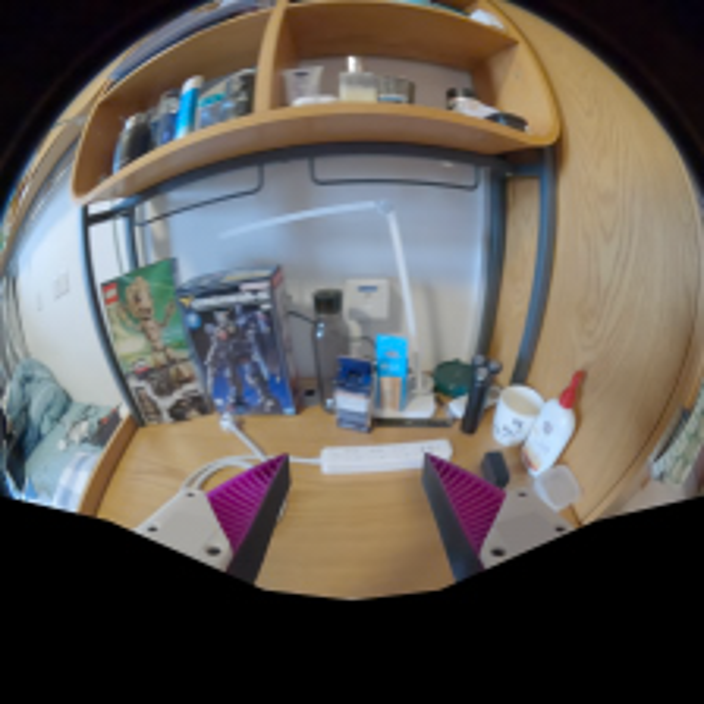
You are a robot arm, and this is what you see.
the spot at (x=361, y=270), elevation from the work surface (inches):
10.2
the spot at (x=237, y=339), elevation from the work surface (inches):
7.7
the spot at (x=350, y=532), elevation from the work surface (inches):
0.0
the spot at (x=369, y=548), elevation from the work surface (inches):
0.0
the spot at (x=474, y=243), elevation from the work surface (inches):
12.8
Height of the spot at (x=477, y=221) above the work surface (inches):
15.0
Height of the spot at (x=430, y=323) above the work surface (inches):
4.8
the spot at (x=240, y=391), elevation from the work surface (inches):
2.8
